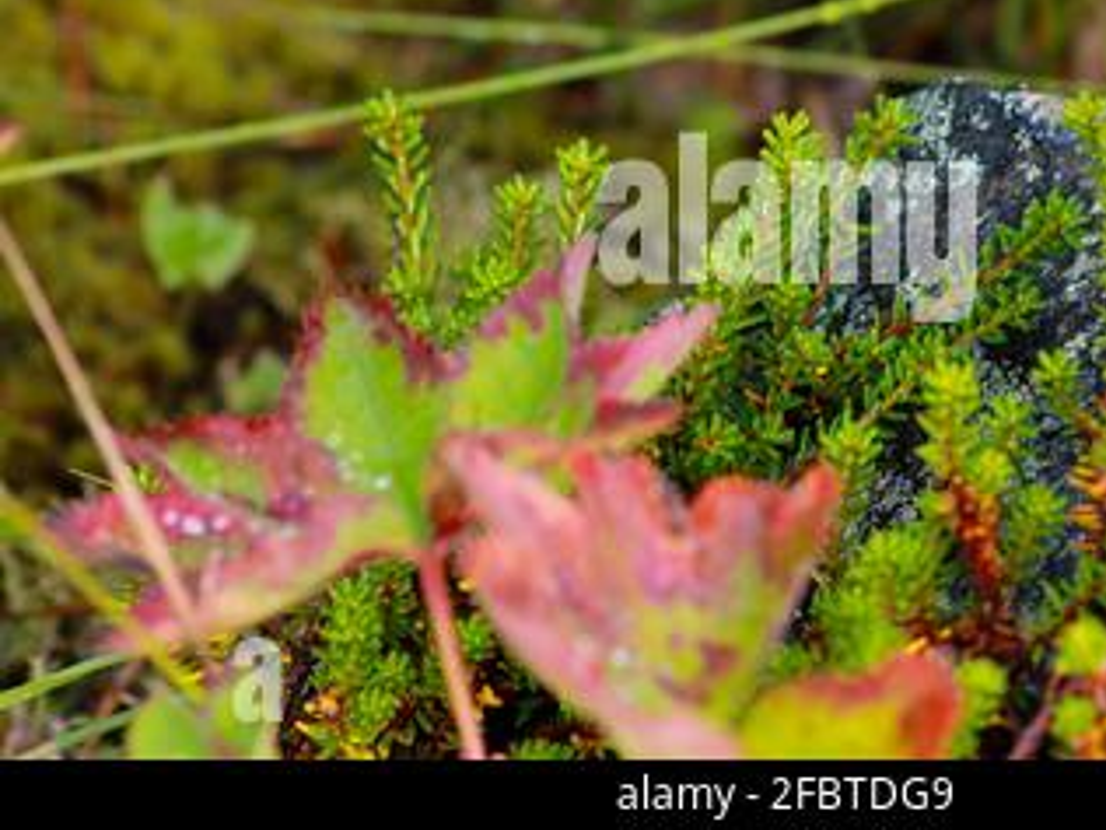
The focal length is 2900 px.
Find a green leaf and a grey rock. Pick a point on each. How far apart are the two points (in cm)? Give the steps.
Green leaf: pixel (372, 411), depth ≈ 35.1 cm
Grey rock: pixel (1062, 281), depth ≈ 40.8 cm
Offset across the image ≈ 9.0 cm
Depth offset = 40.8 - 35.1 = 5.7 cm
Total distance = sqrt(offset across the image^2 + depth offset^2) = sqrt(9.0^2 + 5.7^2) = 10.7 cm
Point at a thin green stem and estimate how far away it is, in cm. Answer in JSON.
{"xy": [449, 653], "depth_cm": 34.0}
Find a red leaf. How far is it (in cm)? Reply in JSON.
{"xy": [645, 590], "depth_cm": 32.4}
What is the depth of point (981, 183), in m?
0.427
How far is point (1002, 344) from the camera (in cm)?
40.7
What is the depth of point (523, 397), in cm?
34.5
